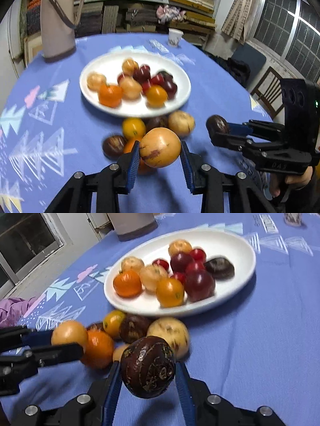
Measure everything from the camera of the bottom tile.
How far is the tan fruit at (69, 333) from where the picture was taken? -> 15.6 cm
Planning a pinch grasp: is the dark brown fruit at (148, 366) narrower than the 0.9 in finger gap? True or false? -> False
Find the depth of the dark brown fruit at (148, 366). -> 10.7 cm
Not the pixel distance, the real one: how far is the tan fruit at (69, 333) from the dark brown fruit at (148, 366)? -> 9.2 cm
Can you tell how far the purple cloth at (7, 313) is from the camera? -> 75.5 cm
